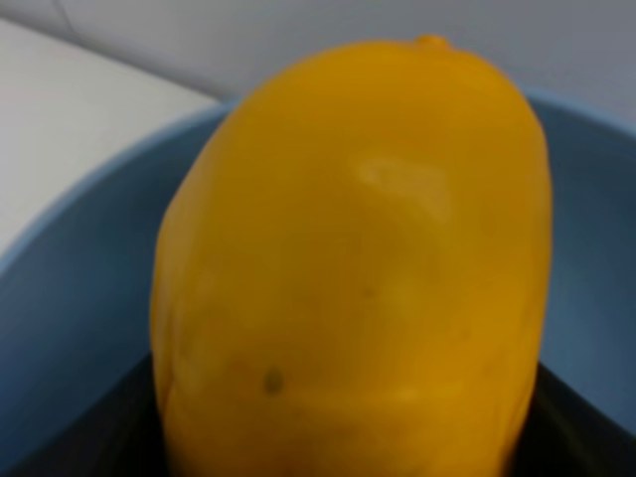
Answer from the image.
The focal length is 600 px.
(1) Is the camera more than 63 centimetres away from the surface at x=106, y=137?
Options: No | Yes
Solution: No
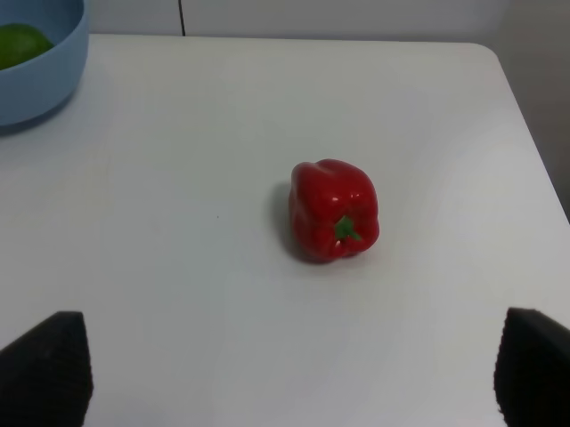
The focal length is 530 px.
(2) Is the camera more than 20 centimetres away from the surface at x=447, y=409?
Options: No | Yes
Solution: Yes
